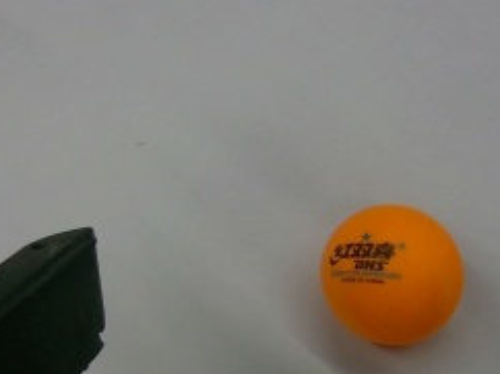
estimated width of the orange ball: 4 cm.
